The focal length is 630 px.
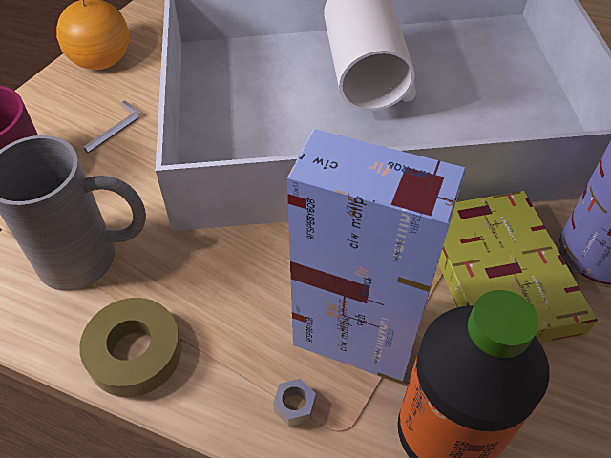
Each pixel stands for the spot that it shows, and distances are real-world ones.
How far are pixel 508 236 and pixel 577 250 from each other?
50mm

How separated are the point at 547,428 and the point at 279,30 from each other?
1.536ft

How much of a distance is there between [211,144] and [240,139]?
0.089ft

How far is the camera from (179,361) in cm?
45.7

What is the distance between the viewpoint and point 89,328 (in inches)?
17.70

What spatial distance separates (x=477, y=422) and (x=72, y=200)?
29.3cm

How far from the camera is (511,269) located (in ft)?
1.566

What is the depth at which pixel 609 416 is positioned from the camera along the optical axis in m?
0.435

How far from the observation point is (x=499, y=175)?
51.4 cm

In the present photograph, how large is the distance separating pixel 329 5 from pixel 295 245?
328 mm

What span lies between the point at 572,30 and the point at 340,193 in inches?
15.88

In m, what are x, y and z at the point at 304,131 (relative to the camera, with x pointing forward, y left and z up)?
(0.595, 0.002, 0.092)

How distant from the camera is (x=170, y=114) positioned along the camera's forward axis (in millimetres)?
543

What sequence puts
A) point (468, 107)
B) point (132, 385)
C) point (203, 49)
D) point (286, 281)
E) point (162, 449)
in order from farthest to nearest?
point (162, 449), point (203, 49), point (468, 107), point (286, 281), point (132, 385)

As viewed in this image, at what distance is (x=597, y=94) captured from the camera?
56.7 cm

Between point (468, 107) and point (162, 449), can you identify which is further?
point (162, 449)

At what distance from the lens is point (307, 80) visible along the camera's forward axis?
0.639 m

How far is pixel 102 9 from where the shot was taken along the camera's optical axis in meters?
0.616

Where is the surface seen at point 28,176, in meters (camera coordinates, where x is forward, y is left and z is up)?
(0.465, 0.209, 0.040)

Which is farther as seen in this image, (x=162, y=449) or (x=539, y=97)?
(x=162, y=449)

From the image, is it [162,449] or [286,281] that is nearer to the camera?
[286,281]

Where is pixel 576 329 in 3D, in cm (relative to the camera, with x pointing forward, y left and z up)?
(45.9, -19.0, -7.1)

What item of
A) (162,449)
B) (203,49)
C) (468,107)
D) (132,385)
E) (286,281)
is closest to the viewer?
(132,385)
